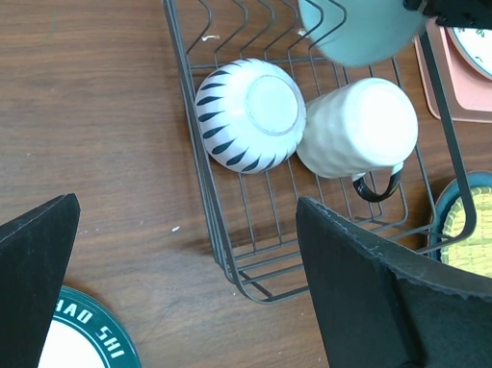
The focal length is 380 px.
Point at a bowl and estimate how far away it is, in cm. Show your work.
Pixel: (250, 105)
Edge pixels: (239, 59), (263, 170)
Apparent size = sqrt((263 - 239)**2 + (170 - 59)**2) = 114 px
Physical size ~ 10.4 cm
Depth = focal length * physical size / apparent size = 380 * 10.4 / 114 = 34.7 cm
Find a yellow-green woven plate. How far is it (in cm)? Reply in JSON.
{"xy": [481, 254], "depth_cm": 47.0}
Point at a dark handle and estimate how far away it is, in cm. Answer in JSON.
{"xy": [364, 191], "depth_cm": 39.0}
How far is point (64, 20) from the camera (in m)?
0.361
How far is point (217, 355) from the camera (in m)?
0.355
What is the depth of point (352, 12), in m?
0.323
